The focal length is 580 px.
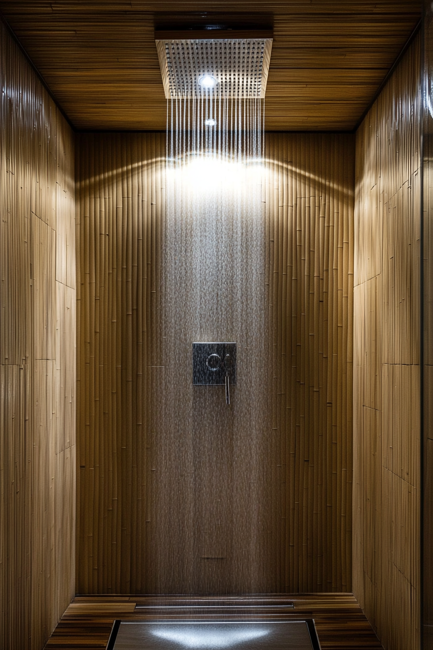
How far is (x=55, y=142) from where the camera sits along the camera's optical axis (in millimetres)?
3170

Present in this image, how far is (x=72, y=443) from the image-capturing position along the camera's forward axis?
3.45 meters

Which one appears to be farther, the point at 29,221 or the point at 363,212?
the point at 363,212

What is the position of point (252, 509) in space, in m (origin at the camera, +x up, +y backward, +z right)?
(-1.11, -3.51, 0.22)

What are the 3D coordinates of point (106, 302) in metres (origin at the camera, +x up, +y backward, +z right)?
(0.14, -3.58, -0.68)

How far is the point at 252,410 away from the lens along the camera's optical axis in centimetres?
354

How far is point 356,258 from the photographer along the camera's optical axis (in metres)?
3.55

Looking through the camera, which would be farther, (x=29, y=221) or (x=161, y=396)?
(x=161, y=396)

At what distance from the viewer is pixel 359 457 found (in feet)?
11.1

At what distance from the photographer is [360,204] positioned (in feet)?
11.4

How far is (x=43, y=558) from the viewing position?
2.87 meters

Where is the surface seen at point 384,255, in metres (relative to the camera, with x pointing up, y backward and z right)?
(0.35, -2.95, 0.85)

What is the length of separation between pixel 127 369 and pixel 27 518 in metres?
1.15

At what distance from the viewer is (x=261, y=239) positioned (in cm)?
357

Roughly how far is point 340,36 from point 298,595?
3019 mm

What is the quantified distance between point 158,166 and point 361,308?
151 cm

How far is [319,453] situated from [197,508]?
807mm

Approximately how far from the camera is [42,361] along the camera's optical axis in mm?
2873

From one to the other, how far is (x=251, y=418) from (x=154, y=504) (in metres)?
0.78

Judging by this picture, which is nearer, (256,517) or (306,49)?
(306,49)

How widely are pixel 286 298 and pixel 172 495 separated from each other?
1378mm
